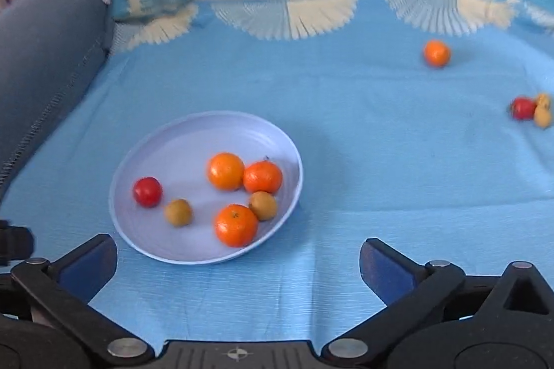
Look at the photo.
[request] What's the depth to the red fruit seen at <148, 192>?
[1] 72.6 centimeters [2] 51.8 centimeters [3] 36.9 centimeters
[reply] 3
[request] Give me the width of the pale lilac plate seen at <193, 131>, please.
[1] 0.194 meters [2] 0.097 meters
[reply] 1
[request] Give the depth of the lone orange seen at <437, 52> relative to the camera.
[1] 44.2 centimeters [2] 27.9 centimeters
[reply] 1
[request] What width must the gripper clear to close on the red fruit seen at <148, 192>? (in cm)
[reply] 3.2 centimeters
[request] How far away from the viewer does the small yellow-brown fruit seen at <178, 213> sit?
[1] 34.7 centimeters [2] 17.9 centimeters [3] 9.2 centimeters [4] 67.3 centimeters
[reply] 1
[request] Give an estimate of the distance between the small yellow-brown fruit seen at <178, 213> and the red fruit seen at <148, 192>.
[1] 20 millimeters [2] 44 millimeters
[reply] 2
